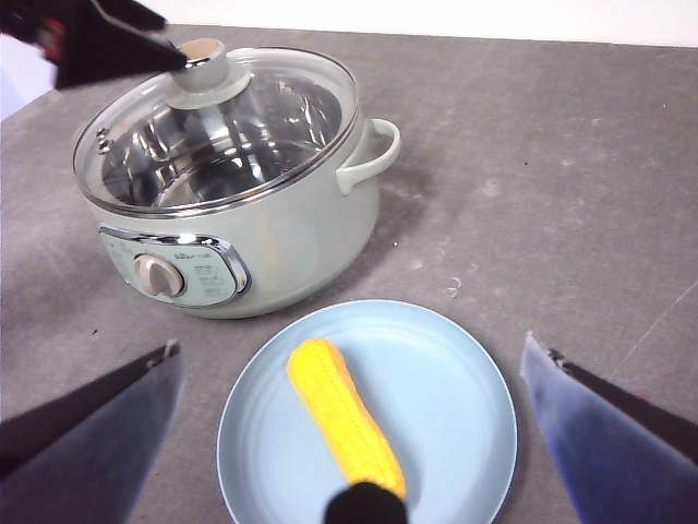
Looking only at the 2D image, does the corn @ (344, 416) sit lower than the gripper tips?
Yes.
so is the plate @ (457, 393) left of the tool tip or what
No.
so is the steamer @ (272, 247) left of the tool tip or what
Yes.
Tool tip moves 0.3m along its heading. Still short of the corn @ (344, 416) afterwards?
No.
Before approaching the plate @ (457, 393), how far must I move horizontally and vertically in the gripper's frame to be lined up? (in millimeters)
Move the gripper 73mm right and 147mm down.
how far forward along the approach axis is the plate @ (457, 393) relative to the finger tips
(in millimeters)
I'd say 183mm.
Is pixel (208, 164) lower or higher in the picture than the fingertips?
In the picture, pixel (208, 164) appears higher than the fingertips.
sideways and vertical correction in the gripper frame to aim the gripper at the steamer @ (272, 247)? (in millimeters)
The gripper should go 62mm left and 48mm down.
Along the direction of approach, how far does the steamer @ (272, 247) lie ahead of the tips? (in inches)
Close to 8.7in.
